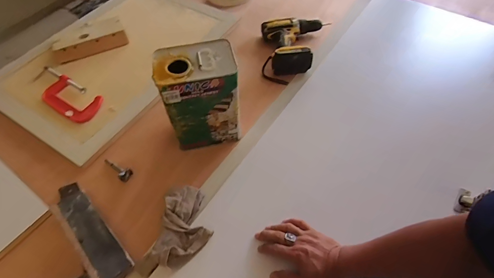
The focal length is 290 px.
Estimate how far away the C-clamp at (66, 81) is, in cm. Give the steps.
Edge pixels: (43, 69), (102, 103)
Real size ≈ 18.1 cm
Size in pixels = √((102 - 43)² + (103 - 69)²) = 68 px
Distance from the camera = focal length · real size / size in pixels = 290 · 18.1 / 68 = 77.2 cm
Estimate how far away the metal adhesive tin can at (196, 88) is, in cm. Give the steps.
Edge pixels: (195, 43), (195, 148)
Real size ≈ 23.4 cm
Size in pixels = 148 - 43 = 105 px
Distance from the camera = focal length · real size / size in pixels = 290 · 23.4 / 105 = 64.6 cm
